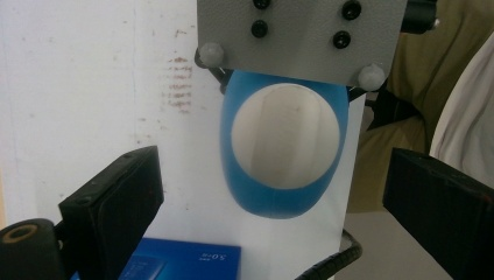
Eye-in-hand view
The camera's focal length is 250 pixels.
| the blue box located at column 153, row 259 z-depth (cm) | 32.9 |
